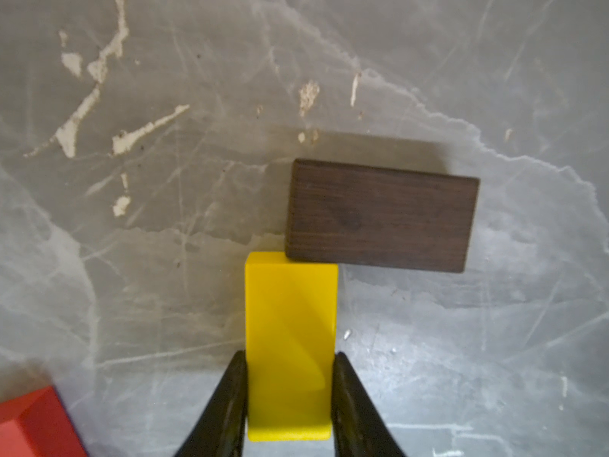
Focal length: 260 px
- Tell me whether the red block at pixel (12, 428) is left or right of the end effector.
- My answer: left.
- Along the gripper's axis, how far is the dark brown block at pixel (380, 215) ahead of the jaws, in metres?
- 0.011 m or so.
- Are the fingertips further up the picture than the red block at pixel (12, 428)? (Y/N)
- Y.
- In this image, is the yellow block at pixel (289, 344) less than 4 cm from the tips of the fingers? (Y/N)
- Y
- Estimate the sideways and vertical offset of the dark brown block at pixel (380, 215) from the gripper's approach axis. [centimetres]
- Go 3.0 cm right and 5.3 cm up.
